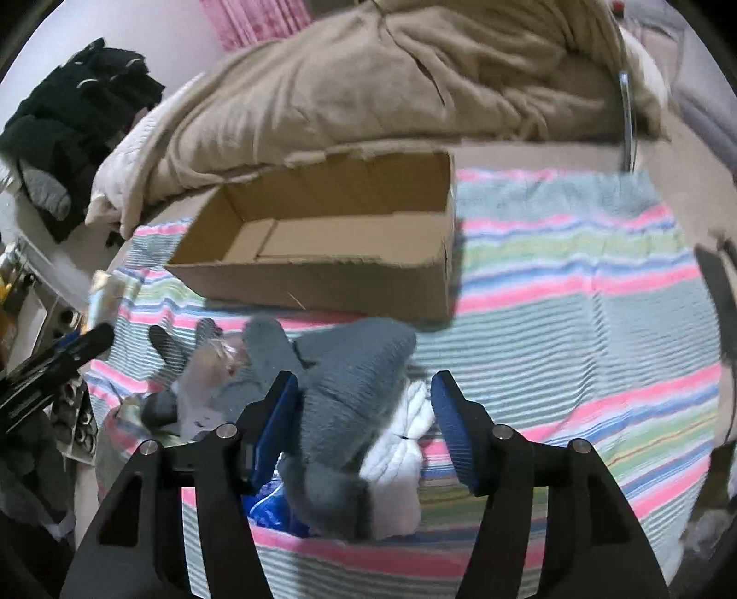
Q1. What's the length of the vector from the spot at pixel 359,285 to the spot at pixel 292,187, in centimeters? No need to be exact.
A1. 16 centimeters

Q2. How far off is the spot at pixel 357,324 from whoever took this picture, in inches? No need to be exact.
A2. 6 inches

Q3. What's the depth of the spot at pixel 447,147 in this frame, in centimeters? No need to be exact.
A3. 36 centimeters

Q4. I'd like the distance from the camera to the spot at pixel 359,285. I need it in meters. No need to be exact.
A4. 0.17 meters

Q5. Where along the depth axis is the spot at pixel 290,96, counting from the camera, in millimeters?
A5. 357 millimeters

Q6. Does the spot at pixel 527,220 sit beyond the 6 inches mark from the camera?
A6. yes

